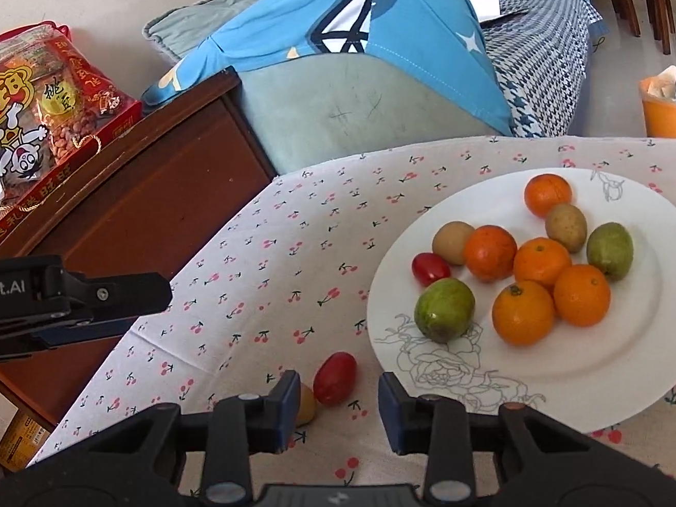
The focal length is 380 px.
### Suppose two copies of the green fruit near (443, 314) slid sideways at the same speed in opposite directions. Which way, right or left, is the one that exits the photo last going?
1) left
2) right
1

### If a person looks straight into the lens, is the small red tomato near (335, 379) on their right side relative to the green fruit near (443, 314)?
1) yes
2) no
1

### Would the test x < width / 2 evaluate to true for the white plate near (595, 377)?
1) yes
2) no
2

